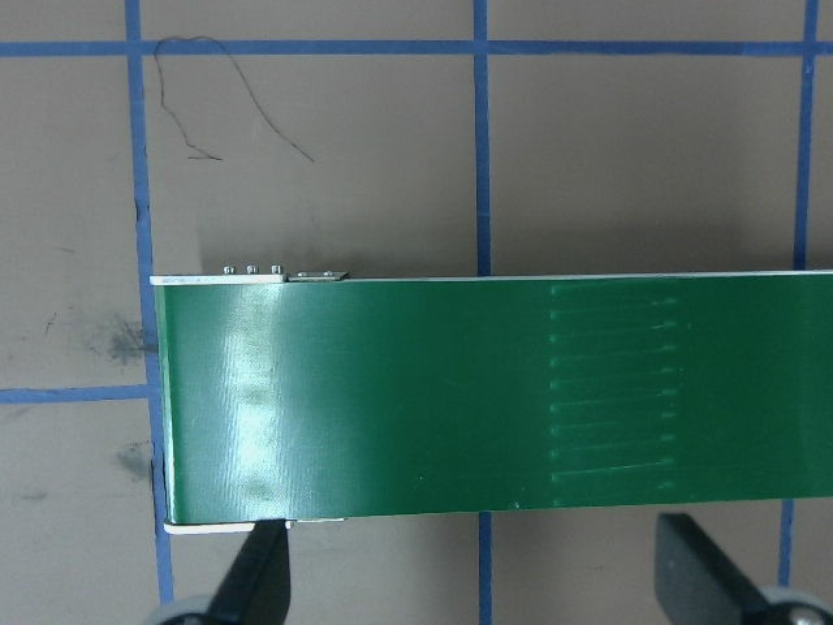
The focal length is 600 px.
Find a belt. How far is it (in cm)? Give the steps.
Pixel: (456, 391)
Opposite edges: (494, 280), (496, 509)
Apparent size = sqrt((496 - 494)^2 + (509 - 280)^2) = 229 px
True size ≈ 14.6 cm
Depth = focal length * true size / apparent size = 600 * 14.6 / 229 = 38.3 cm
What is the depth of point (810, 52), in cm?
44.3
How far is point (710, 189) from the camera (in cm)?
44.8
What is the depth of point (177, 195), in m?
0.427
